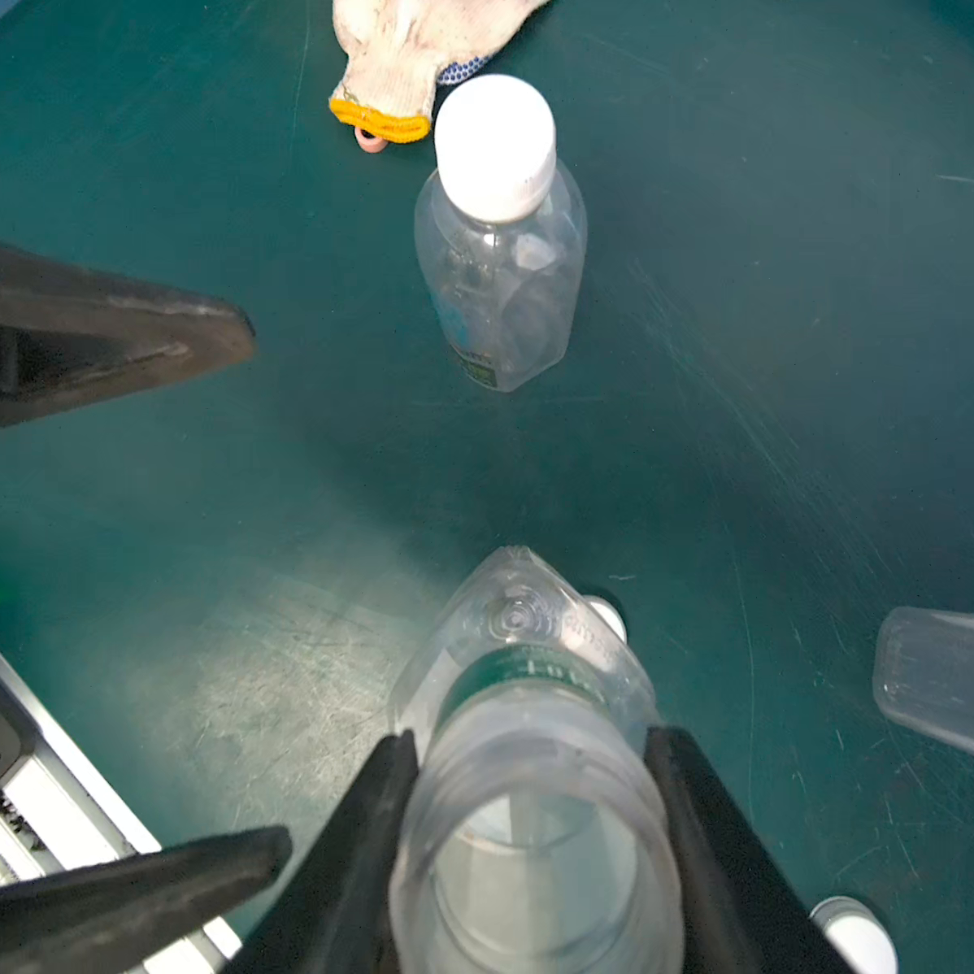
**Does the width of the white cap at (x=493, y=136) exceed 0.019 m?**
yes

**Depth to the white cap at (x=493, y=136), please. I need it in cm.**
17.7

